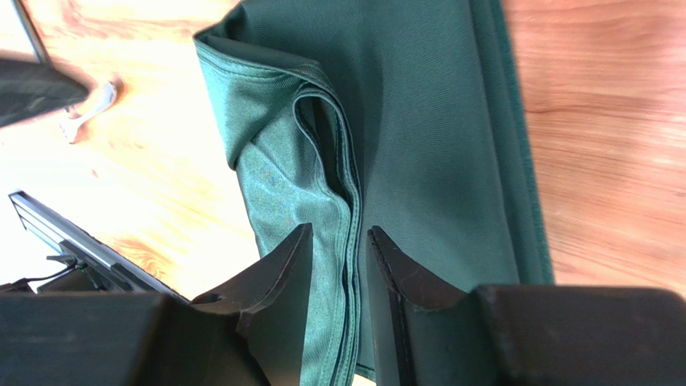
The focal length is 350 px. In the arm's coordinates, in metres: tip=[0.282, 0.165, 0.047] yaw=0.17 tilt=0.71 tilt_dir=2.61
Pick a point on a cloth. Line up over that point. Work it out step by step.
Cloth: at (363, 88)
Where the gripper would land: (376, 200)
Gap right in the image ≈ -0.009 m
Gap up in the image ≈ 0.055 m
Image right, in the arm's axes = (cos(yaw), sin(yaw)) = (cos(0.17), sin(0.17)) = (0.986, 0.169)
Image up, in the arm's axes = (-sin(yaw), cos(yaw)) = (-0.169, 0.986)
Move = gap right × image right + gap up × image up = -0.009 × (0.986, 0.169) + 0.055 × (-0.169, 0.986) = (-0.018, 0.053) m
Goal = tip + move = (0.282, 0.165) + (-0.018, 0.053) = (0.264, 0.218) m
Distance to move = √((-0.018)² + 0.053²) = 0.056 m
Lined up to begin with (within 0.02 m)? 0.056 ≥ 0.02, so no
